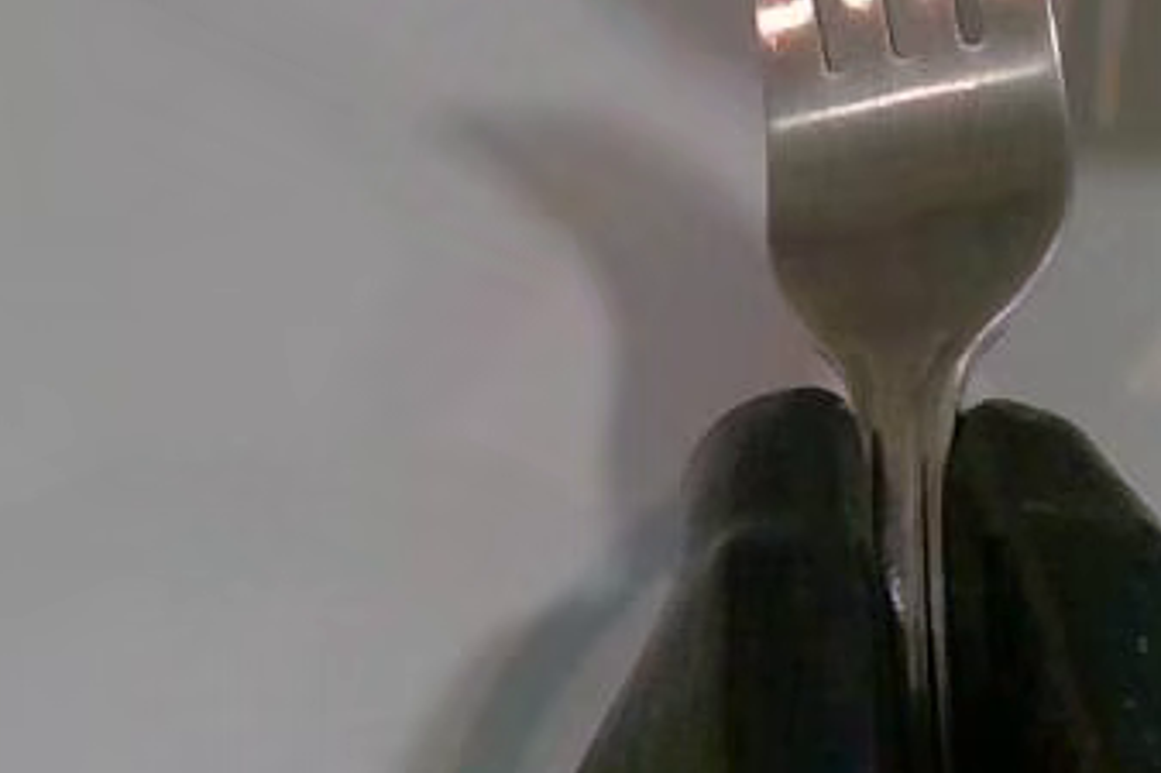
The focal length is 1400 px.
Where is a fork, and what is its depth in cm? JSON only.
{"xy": [915, 87], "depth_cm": 11.7}
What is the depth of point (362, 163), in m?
0.15
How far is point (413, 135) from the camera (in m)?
0.15
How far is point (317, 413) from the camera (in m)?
0.14
